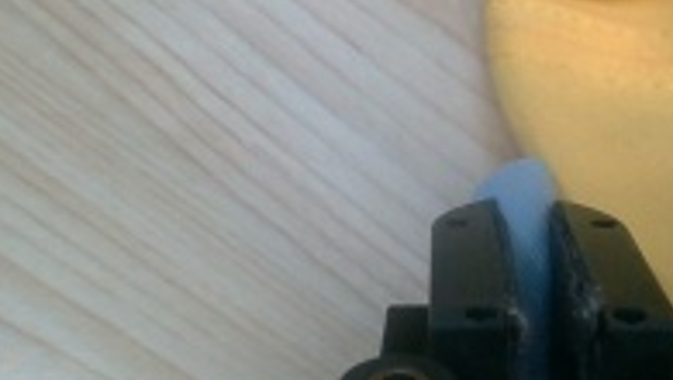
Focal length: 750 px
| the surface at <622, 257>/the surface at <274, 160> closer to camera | the surface at <622, 257> |
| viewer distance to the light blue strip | 114 millimetres |
